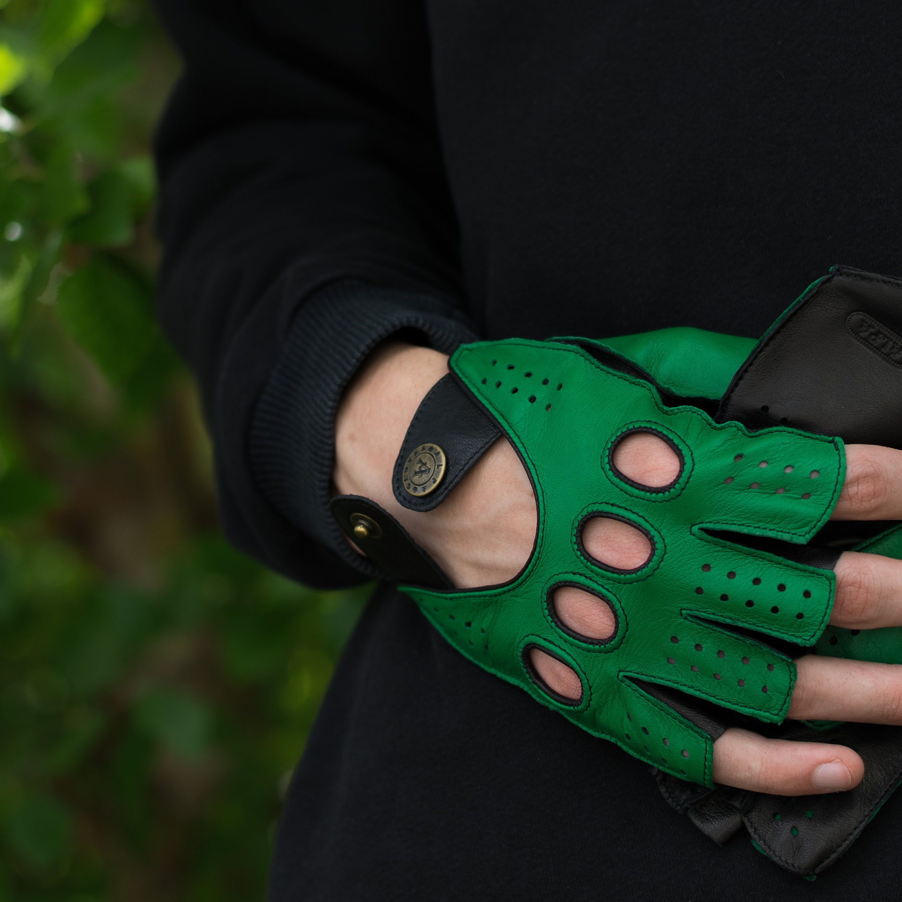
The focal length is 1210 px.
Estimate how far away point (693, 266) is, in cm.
28.8
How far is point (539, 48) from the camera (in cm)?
30.7
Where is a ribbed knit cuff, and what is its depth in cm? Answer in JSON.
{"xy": [320, 388], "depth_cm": 32.2}
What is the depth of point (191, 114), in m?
0.400
